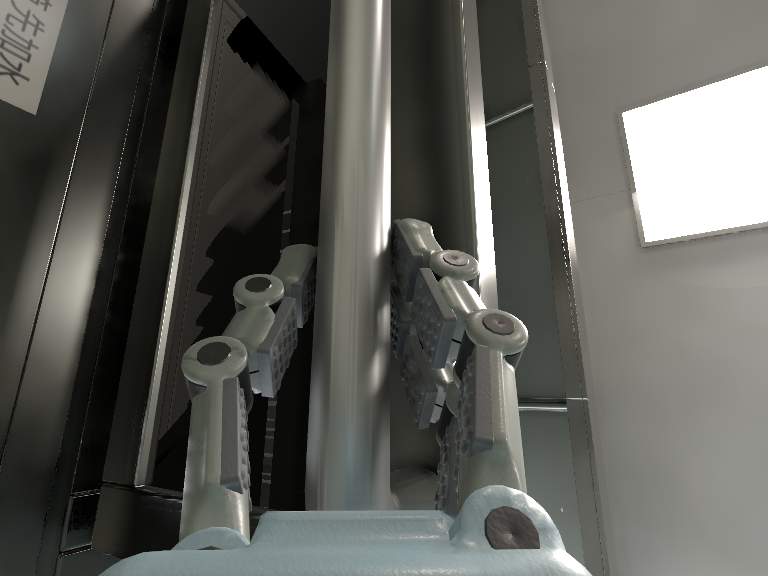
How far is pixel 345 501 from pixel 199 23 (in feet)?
1.348

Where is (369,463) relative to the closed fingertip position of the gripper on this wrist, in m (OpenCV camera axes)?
(0.007, 0.052, -0.034)

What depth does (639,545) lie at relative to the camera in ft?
4.722

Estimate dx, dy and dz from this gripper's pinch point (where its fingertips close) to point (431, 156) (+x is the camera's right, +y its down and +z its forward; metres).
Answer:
(0.034, -0.062, 0.048)

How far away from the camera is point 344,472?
0.357 ft

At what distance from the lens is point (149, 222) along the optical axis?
0.312 meters

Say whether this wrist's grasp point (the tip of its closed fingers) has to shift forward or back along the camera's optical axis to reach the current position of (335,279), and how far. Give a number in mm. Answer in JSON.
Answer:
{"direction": "back", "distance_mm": 21}

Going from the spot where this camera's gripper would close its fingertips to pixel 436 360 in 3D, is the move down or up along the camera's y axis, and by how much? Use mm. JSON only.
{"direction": "down", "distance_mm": 22}

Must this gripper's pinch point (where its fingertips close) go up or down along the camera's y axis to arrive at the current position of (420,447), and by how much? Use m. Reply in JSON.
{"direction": "down", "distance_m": 0.068}

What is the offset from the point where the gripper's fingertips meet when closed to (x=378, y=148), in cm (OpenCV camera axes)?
(0.9, -4.6, -0.6)

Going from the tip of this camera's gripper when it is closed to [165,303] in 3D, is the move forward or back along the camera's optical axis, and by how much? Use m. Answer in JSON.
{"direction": "forward", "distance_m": 0.133}

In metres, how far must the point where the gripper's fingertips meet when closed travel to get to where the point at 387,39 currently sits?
0.098

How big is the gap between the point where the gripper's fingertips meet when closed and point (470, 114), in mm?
107

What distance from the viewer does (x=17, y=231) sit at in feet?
0.862

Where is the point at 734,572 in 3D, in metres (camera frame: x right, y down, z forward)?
(1.146, 0.930, 1.294)

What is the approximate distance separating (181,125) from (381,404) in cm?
31.2

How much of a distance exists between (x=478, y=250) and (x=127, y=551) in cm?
26.6

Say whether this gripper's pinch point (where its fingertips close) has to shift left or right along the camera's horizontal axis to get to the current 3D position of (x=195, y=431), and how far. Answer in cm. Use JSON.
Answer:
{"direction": "left", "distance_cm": 2.9}

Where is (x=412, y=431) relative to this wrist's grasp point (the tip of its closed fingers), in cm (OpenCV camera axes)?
(2.3, 6.3, 2.0)

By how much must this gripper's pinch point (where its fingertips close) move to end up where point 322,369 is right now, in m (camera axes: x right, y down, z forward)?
(-0.007, 0.027, -0.027)
